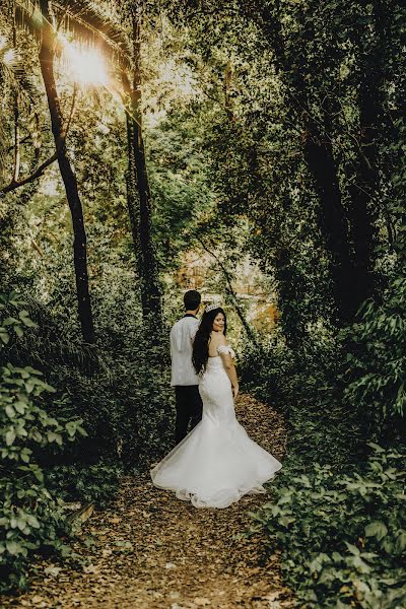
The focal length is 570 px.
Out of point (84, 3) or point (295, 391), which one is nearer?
point (84, 3)

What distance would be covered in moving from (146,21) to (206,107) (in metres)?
6.30

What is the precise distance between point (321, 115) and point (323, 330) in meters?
6.22

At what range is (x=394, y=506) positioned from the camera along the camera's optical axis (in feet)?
15.5

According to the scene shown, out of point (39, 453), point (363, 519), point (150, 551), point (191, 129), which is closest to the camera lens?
point (363, 519)

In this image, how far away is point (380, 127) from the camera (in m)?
8.41

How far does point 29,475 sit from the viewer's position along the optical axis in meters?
4.96

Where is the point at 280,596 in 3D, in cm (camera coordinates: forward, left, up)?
(448, -61, -230)

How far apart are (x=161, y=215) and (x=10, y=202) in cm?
516

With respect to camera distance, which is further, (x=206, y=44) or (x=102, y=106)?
(x=102, y=106)

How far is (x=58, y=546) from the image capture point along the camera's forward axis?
495cm

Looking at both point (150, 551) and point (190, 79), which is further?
point (190, 79)

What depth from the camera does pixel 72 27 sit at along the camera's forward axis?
1028cm

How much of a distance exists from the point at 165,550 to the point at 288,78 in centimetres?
678

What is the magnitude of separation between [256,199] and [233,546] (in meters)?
8.59

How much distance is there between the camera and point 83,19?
1014cm

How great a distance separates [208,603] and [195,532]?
1.45m

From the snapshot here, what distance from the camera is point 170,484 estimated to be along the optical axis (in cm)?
716

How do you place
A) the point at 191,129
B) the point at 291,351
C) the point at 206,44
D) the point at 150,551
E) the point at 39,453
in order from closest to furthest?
the point at 150,551
the point at 39,453
the point at 206,44
the point at 291,351
the point at 191,129

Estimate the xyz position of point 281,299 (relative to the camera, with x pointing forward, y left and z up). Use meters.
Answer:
(13.82, -1.91, 0.11)

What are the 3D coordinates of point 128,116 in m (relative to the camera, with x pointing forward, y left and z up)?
(15.20, 1.99, 5.03)

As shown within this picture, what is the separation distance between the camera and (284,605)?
433cm

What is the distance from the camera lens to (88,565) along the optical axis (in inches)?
201
